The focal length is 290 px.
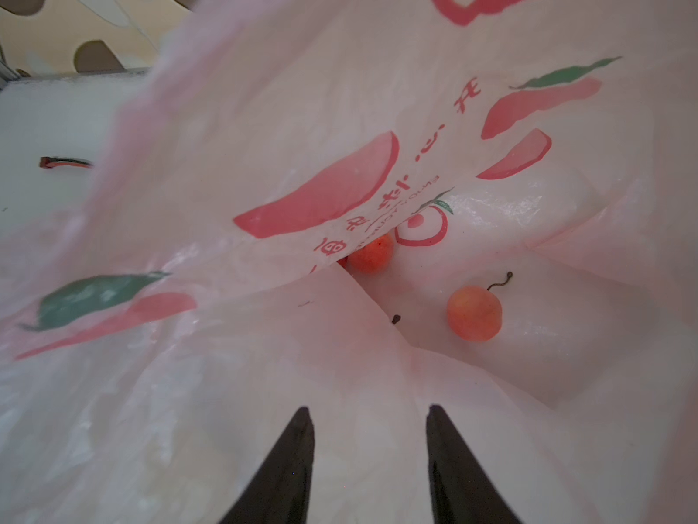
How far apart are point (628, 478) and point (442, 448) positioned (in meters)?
0.20

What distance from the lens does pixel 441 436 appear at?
78mm

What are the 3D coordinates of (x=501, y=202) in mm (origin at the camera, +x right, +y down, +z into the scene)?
(138, -50, 254)

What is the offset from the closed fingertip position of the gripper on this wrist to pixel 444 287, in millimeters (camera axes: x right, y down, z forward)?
(77, -28, 151)

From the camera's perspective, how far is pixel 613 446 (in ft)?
0.61

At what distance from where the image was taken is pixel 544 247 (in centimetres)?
23.9

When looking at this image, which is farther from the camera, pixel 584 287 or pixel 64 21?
pixel 64 21

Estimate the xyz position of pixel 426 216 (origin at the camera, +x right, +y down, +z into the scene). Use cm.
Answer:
(7.3, -3.9, 26.7)

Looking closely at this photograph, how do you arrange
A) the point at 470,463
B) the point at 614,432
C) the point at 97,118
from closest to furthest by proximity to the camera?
1. the point at 470,463
2. the point at 614,432
3. the point at 97,118

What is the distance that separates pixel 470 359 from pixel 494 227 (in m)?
0.11

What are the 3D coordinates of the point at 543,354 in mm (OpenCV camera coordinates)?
(147, 65, 212)

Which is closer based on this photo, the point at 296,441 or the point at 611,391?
the point at 296,441

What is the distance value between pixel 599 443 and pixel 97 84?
721mm

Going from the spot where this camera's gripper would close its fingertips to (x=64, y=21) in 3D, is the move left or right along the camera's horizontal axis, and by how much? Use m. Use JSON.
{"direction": "left", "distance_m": 0.414}

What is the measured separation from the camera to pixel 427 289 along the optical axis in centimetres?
24.9

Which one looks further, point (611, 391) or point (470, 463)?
point (611, 391)

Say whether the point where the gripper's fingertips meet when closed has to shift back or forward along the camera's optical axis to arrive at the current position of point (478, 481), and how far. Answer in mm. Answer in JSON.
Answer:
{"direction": "back", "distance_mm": 32}

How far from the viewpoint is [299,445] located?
0.253 feet

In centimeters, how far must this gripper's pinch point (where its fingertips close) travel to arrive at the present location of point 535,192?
24.9

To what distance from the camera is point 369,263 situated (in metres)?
0.26

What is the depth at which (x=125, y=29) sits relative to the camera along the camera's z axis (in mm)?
439

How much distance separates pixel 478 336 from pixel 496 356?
0.02 m

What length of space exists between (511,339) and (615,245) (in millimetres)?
117

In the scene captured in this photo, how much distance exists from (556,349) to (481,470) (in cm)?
19.3

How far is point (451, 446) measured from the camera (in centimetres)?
7.4

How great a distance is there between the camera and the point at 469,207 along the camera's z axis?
259mm

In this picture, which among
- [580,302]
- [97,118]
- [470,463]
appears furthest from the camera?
[97,118]
